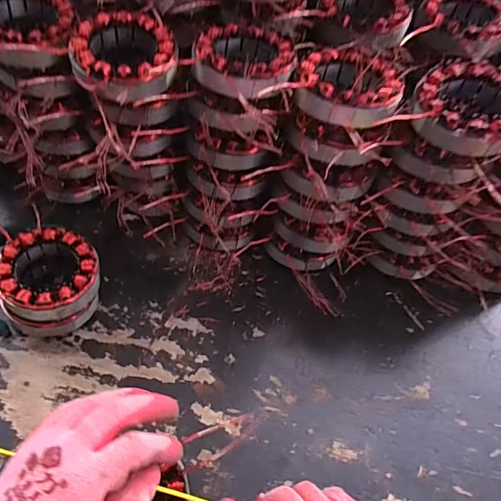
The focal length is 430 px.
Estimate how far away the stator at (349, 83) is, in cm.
35.8
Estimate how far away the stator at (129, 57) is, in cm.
36.8
